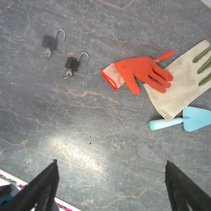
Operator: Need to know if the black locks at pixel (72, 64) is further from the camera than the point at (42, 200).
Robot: yes
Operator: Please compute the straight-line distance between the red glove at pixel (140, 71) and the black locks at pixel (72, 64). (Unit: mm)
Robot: 188
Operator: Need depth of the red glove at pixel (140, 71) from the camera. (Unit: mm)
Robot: 320
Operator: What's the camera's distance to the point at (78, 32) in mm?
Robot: 336
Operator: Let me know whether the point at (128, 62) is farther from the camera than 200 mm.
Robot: yes
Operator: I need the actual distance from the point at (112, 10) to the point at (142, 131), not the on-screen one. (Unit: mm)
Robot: 350
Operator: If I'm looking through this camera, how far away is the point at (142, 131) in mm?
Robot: 355
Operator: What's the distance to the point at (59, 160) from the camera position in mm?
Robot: 343
